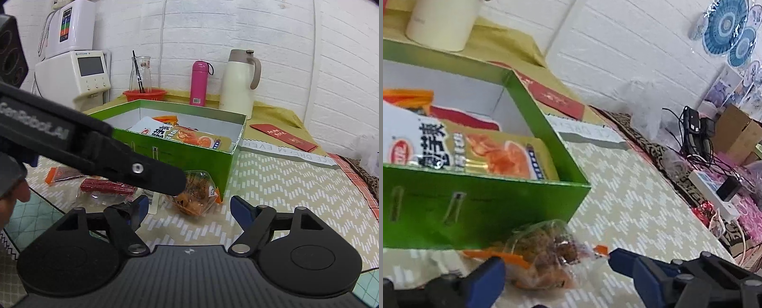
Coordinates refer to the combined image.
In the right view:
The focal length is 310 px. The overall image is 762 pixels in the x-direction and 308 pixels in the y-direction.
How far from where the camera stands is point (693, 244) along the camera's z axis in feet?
1.221

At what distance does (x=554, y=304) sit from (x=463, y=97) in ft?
0.841

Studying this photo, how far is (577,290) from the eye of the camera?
0.222 metres

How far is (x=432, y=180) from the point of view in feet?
0.508

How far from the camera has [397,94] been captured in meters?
0.200

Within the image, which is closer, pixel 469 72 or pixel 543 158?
pixel 543 158

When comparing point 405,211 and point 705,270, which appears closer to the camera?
point 405,211

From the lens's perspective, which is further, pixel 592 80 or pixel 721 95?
pixel 721 95

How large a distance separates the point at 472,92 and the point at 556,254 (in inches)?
9.46

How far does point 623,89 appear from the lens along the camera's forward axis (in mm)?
1049

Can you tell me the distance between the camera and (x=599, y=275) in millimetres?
246

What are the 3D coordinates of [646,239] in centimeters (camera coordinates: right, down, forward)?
(8.1, 9.3, 32.5)

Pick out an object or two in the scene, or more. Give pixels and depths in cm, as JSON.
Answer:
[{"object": "green box", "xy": [413, 201], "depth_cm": 15.7}]

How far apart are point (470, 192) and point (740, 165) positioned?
1658mm

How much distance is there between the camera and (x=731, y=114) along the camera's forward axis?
1400 millimetres

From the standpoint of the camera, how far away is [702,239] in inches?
15.42

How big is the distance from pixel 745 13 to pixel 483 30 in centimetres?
109.8

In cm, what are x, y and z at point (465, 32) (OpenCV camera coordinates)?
(-20.9, -24.2, 55.5)
